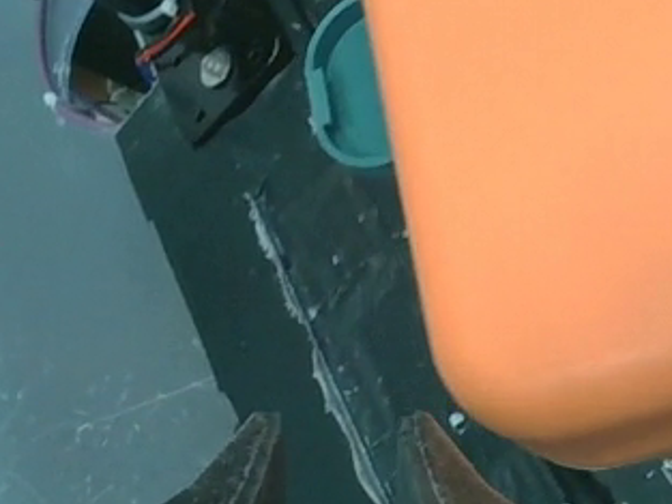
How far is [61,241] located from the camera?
515mm

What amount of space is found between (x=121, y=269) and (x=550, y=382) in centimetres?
36.5

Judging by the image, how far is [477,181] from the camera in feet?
0.507

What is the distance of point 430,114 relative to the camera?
6.45 inches

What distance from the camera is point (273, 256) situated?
40.2cm

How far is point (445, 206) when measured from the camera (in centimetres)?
15.7

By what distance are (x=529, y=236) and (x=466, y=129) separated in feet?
0.077

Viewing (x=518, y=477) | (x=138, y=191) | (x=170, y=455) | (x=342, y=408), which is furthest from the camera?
(x=138, y=191)

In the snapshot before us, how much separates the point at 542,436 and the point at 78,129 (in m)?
0.436

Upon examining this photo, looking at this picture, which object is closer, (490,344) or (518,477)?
(490,344)

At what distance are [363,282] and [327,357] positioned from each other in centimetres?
3.4

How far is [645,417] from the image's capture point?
0.439 feet

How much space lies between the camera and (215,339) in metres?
0.416

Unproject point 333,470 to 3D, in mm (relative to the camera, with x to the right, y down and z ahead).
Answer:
(-1, 85, 357)

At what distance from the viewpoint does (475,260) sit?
0.495ft

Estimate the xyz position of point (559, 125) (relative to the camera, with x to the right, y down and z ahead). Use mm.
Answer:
(35, -20, 148)

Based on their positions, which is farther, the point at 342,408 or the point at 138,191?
the point at 138,191

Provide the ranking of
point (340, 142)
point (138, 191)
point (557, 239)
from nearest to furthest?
point (557, 239) < point (340, 142) < point (138, 191)

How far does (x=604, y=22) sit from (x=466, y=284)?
1.82 inches

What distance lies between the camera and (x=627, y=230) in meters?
0.136

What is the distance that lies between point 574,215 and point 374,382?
224 mm

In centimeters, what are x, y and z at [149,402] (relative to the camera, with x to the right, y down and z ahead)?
(-8.8, 7.1, 43.7)

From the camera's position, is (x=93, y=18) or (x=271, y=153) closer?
(x=271, y=153)
